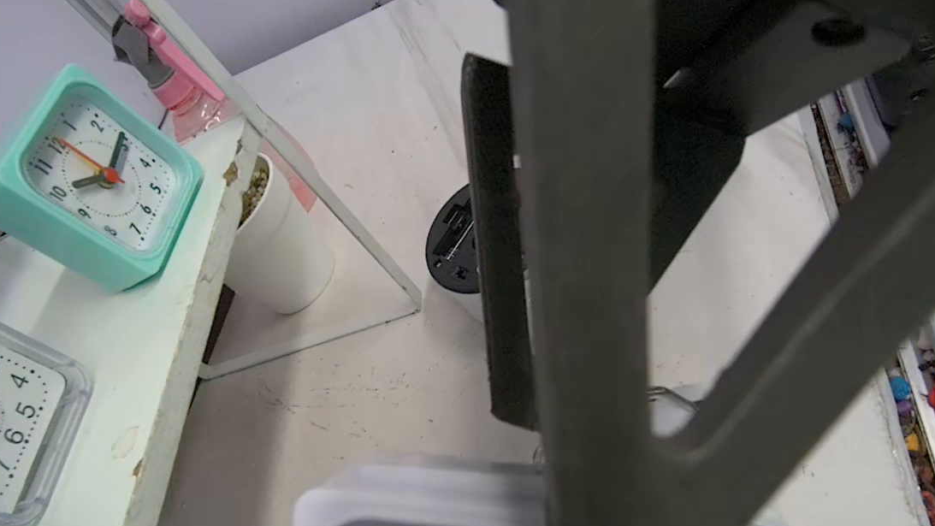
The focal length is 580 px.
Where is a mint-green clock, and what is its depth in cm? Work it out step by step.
Pixel: (89, 185)
Edges: (46, 254), (142, 119)
Span in the image = √((142 − 46)² + (254 − 119)²) = 166 px
Actual span ≈ 6.5 cm
Distance from the camera = focal length × actual span / span in the image = 580 × 6.5 / 166 = 22.7 cm
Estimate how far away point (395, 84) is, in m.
0.57
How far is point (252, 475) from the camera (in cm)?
39.8
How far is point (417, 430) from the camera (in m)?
0.35
